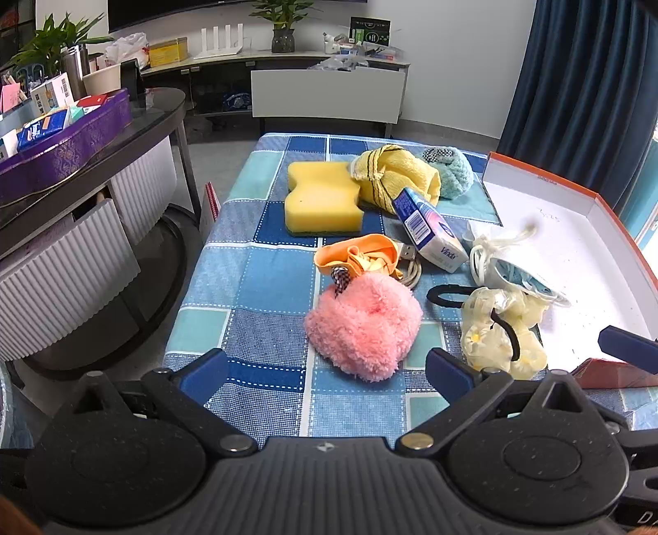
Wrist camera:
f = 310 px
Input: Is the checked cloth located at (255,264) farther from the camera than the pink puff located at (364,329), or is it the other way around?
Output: Looks like the checked cloth.
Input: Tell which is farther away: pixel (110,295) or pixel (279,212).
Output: That would be pixel (110,295).
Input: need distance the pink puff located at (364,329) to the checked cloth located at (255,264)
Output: Approximately 11.3cm.
